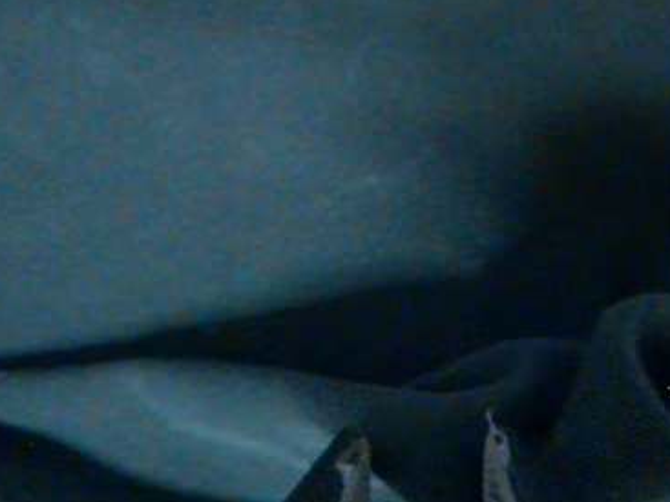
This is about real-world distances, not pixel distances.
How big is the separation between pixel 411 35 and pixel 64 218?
0.324 ft

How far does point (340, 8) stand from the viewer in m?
0.137

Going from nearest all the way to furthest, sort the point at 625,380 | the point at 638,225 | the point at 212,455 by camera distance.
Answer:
1. the point at 625,380
2. the point at 638,225
3. the point at 212,455

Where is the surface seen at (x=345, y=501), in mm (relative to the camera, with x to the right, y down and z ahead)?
(1, 29, 70)

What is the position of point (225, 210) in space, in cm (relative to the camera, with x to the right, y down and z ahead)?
(-2.6, -1.0, 15.0)

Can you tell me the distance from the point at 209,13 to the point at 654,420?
0.130m

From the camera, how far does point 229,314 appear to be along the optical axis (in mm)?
151

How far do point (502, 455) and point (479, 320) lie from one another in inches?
2.17

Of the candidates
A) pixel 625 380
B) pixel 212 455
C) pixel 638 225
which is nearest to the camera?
pixel 625 380

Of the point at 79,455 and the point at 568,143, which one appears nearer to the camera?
the point at 568,143

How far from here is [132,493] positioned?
157mm

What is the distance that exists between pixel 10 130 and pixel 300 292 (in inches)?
3.40

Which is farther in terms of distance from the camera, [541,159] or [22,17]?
[22,17]

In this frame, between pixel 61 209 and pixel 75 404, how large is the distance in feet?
0.163

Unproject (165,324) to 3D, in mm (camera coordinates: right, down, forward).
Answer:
(-42, 18, 156)

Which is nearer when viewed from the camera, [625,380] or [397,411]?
[625,380]

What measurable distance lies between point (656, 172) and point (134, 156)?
0.123 meters

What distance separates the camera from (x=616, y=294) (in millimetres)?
122

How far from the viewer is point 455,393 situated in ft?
0.404

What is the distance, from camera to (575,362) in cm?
11.5

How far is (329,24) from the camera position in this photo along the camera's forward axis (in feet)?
0.453

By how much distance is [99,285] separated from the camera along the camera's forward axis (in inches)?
6.34

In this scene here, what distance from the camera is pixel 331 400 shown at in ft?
0.422
